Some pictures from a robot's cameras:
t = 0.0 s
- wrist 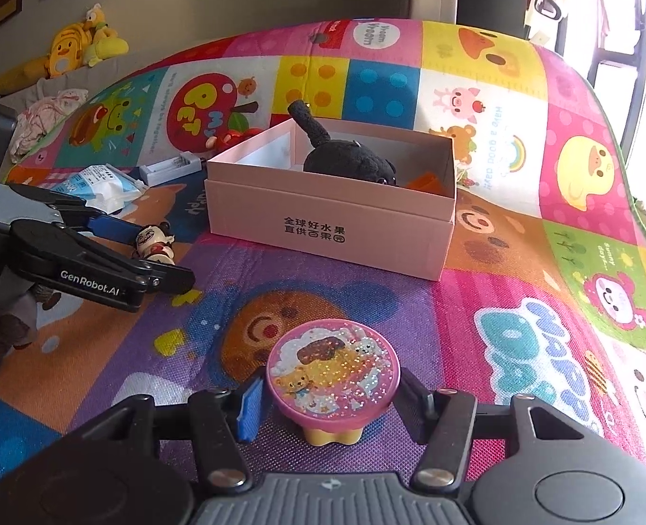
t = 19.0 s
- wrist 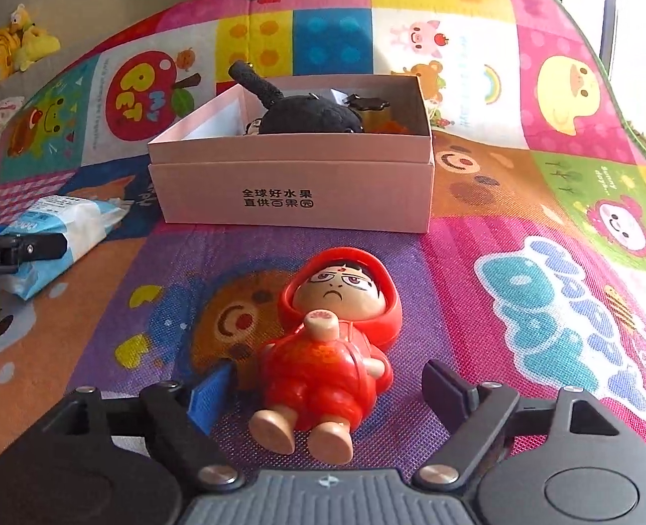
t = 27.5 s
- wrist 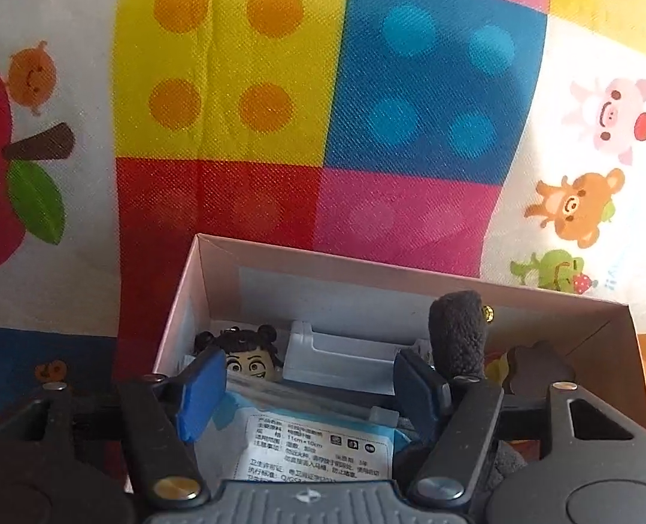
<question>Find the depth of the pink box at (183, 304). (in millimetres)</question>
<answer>154 mm.</answer>
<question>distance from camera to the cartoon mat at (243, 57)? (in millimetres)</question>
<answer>177 mm.</answer>
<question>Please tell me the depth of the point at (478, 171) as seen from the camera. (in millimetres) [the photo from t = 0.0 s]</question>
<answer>457 mm.</answer>
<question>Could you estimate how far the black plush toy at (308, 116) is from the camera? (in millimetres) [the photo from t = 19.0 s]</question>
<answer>270 mm.</answer>
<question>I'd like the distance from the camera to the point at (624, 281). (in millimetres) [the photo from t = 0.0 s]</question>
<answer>361 mm.</answer>
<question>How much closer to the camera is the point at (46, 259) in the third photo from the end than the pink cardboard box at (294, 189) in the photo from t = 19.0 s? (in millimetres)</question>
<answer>115 mm.</answer>
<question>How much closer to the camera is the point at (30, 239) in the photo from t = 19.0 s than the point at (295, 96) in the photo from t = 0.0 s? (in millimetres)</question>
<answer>299 mm.</answer>
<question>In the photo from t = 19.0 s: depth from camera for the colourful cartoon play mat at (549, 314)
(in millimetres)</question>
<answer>179 mm.</answer>
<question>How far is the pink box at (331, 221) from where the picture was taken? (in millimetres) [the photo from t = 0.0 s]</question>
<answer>263 mm.</answer>
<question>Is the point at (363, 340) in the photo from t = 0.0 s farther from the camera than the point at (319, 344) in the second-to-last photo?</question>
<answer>Yep.</answer>
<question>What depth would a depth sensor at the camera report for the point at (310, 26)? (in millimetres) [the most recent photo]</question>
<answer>173 mm.</answer>
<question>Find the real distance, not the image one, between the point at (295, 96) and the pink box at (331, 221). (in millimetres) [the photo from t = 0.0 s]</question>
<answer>294 mm.</answer>
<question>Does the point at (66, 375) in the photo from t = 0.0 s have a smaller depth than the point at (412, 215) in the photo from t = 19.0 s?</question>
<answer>Yep.</answer>
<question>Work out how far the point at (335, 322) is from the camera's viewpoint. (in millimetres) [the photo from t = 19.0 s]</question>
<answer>111 mm.</answer>
